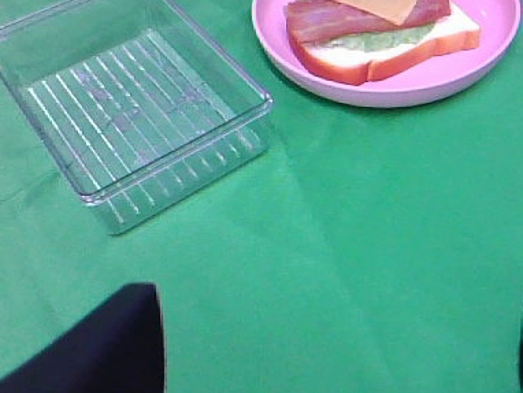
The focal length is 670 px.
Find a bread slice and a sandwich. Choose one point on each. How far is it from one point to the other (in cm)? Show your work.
Bread slice: pixel (453, 34), depth ≈ 52.0 cm
Sandwich: pixel (374, 18), depth ≈ 51.7 cm
Offset in the image plane ≈ 6.2 cm
Depth offset = 52.0 − 51.7 = 0.3 cm
Distance = √(offset in the image plane² + depth offset²) = √(6.2² + 0.3²) = 6.2 cm
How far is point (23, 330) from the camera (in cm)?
39.1
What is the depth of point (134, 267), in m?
0.42
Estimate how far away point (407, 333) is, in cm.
38.4
